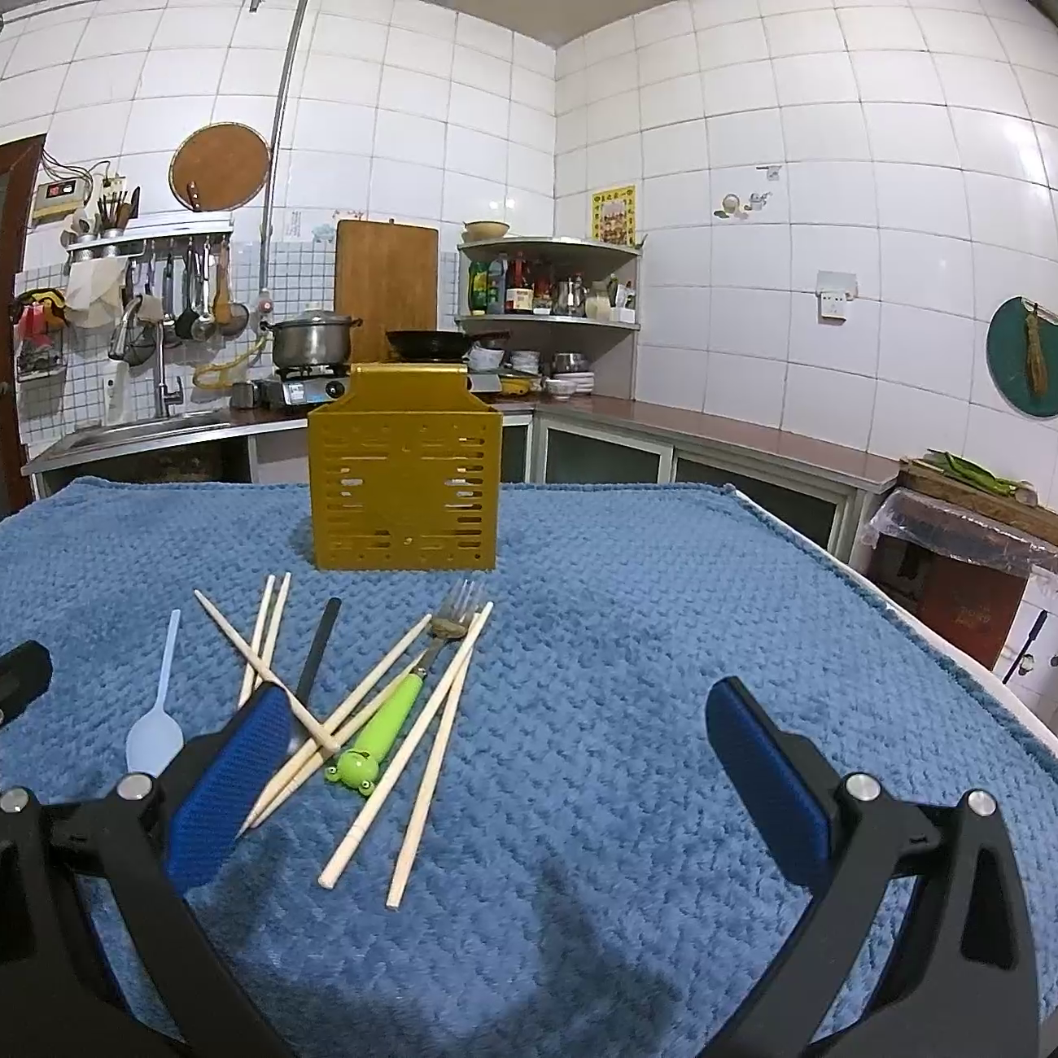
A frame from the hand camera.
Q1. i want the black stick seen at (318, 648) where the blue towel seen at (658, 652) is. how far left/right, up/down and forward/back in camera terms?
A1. right by 21.8 centimetres, down by 0.5 centimetres, forward by 1.3 centimetres

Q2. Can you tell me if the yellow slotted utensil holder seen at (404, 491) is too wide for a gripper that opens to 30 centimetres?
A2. no

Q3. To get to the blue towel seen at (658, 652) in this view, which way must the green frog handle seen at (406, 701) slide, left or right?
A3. right

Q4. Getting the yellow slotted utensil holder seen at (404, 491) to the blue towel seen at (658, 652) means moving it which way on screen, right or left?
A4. right

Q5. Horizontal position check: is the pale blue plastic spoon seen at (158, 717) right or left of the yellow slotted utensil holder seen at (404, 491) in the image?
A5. left

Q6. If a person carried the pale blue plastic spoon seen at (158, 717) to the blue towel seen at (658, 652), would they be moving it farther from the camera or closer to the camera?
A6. farther

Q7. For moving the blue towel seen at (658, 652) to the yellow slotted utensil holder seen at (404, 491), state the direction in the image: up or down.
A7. up

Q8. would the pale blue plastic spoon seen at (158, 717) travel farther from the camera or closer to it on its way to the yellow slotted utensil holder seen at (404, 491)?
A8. farther

